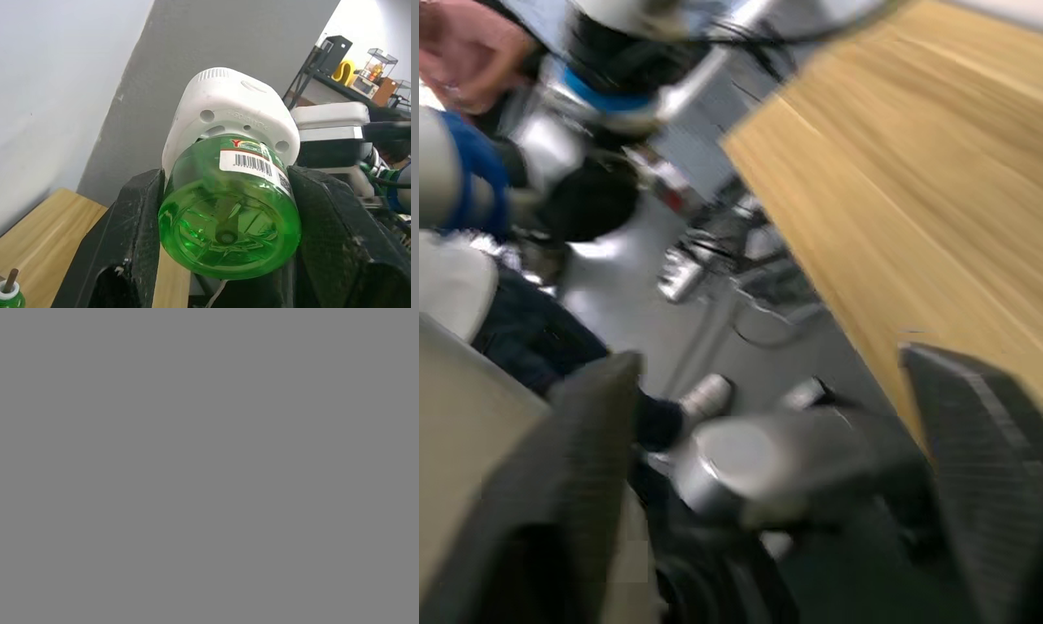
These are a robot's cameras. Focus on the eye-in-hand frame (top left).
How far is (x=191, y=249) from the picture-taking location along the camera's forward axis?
0.09m

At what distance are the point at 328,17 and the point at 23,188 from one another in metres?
0.67

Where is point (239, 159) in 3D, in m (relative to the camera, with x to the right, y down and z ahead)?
(0.010, 0.002, 0.083)

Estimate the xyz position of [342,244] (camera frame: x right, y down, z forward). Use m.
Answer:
(0.030, 0.020, 0.063)

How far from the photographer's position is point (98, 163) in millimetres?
769

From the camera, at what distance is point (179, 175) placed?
8.8 cm

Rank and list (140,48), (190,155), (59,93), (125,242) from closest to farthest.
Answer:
1. (125,242)
2. (190,155)
3. (59,93)
4. (140,48)

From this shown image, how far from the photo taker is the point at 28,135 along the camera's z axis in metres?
0.39

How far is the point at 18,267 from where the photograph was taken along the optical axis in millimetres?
376

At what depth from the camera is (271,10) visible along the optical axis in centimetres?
60.5

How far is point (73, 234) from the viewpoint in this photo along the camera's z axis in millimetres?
472

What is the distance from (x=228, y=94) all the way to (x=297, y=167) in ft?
0.12

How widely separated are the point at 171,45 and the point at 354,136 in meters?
0.57

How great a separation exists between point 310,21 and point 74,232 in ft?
2.04

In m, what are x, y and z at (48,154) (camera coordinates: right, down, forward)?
(-0.269, 0.000, 0.483)

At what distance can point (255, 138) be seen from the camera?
0.11m

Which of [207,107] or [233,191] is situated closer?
[233,191]

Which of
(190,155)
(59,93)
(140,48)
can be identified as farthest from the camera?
(140,48)

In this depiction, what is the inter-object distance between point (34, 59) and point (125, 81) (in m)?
0.38

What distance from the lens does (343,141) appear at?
16.3cm

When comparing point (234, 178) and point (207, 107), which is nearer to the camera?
point (234, 178)

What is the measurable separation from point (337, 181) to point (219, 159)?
3.3 centimetres

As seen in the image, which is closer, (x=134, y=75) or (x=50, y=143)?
(x=50, y=143)
